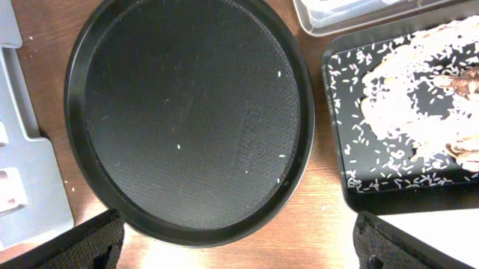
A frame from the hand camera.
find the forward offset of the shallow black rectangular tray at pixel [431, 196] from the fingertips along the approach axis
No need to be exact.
~13 cm
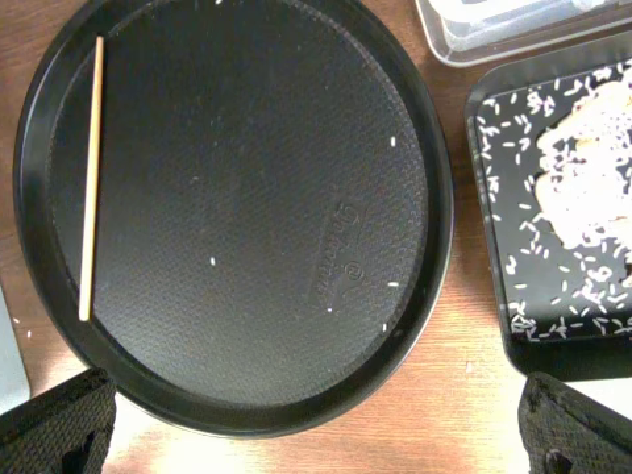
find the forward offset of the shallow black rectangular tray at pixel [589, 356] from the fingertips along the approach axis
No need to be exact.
~14 cm
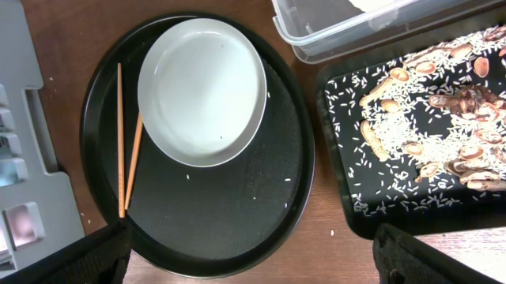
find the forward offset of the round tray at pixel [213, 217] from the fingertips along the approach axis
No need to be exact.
~21 cm
